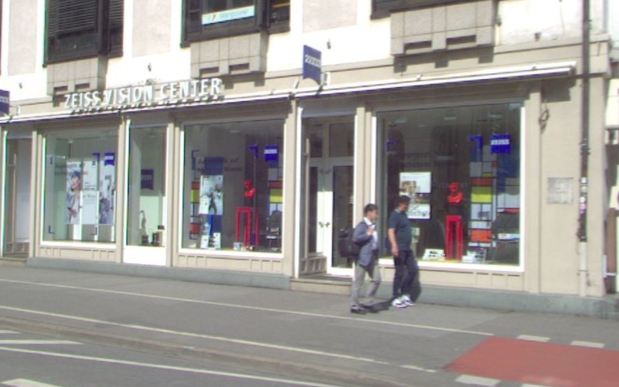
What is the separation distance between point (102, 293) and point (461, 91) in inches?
283

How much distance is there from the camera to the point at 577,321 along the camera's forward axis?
415 inches

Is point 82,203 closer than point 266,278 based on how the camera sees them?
No

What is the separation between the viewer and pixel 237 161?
56.1 ft

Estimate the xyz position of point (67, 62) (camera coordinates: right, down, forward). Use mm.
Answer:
(-5866, -3045, 16375)

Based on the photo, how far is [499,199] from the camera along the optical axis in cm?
1286

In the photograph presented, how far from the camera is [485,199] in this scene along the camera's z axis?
42.6ft

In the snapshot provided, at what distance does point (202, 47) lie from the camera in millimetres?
14361

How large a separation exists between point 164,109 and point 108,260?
3.75 m

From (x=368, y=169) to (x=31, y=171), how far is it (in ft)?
34.5

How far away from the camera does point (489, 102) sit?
11.8 m

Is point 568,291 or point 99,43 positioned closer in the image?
point 568,291

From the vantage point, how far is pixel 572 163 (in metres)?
11.1

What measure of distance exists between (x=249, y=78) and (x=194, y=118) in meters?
1.60

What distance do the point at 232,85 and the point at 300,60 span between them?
5.32ft

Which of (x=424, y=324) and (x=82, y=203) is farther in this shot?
(x=82, y=203)

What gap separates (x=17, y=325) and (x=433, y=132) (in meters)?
11.2

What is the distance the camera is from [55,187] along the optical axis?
57.3ft

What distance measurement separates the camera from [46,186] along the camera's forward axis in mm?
17073

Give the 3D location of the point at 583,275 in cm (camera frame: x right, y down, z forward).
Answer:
(416, 121, 1085)

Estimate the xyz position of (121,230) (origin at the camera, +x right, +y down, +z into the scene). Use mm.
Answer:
(-4304, 814, 15541)

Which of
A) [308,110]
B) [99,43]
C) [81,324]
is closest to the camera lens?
[81,324]

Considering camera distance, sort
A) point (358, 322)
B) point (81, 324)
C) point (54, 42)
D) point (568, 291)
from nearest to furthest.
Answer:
point (81, 324), point (358, 322), point (568, 291), point (54, 42)
